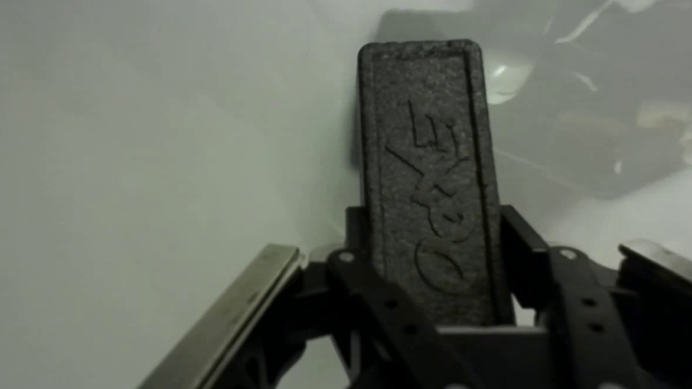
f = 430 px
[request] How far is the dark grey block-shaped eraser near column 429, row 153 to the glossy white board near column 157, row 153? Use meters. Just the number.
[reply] 0.157
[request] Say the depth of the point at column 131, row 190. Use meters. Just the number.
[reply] 0.240
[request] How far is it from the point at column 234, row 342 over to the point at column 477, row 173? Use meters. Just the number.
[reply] 0.100
